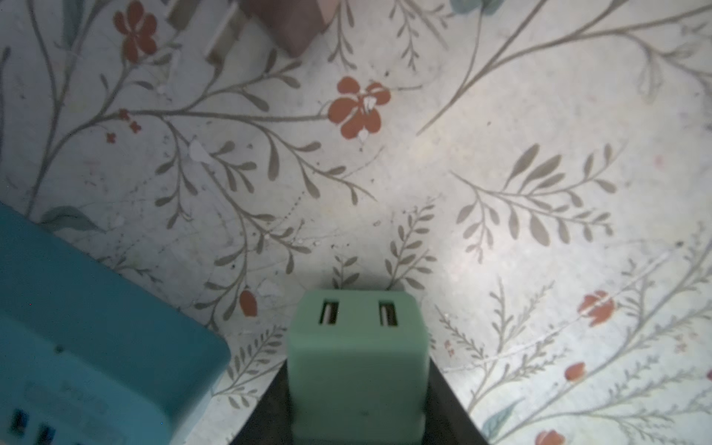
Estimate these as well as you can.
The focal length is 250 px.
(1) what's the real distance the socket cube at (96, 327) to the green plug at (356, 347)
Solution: 8.8 cm
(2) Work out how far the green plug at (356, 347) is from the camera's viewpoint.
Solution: 7.0 cm
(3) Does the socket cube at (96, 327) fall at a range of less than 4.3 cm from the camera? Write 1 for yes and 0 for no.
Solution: 0
